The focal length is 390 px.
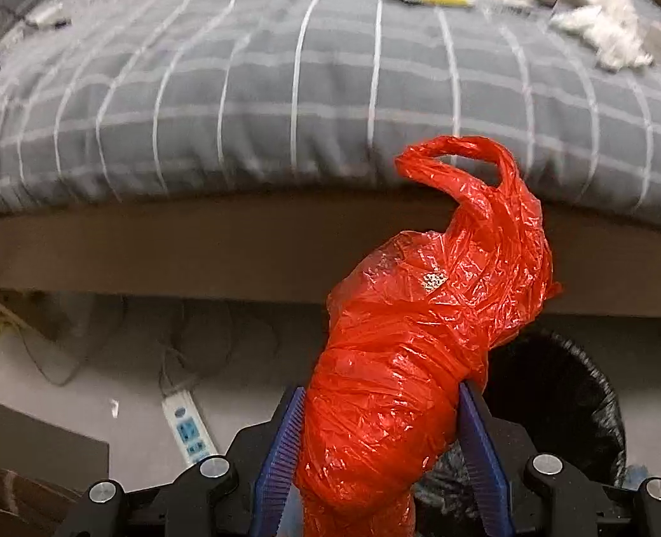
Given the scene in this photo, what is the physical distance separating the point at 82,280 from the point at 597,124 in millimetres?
554

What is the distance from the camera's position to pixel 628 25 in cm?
28.3

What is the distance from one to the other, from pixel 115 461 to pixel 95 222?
484mm

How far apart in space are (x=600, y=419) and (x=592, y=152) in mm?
306

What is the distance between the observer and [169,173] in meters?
0.248

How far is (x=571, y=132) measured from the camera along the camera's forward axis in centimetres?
20.2

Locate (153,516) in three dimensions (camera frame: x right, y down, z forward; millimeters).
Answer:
(-38, 49, 63)

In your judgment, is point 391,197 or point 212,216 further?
point 212,216

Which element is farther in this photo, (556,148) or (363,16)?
(363,16)

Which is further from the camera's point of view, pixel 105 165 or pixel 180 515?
pixel 105 165

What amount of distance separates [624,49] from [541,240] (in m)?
0.232

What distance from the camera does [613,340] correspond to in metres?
0.611

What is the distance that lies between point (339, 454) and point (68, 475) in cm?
62.2

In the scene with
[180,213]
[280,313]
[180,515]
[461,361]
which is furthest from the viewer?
[280,313]

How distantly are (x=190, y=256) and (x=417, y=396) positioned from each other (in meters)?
0.313

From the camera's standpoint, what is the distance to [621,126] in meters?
0.196

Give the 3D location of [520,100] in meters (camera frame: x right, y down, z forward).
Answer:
(0.114, -0.108, 0.206)

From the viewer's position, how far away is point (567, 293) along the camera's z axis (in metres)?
0.354

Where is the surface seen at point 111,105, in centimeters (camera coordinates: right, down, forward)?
(-16.0, -11.9, 23.3)

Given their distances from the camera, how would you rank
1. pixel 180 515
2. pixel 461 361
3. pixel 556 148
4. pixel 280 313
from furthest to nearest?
pixel 280 313
pixel 556 148
pixel 461 361
pixel 180 515

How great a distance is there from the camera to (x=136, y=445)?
58.2cm

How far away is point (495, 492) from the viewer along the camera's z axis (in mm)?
64

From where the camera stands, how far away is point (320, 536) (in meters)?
0.092
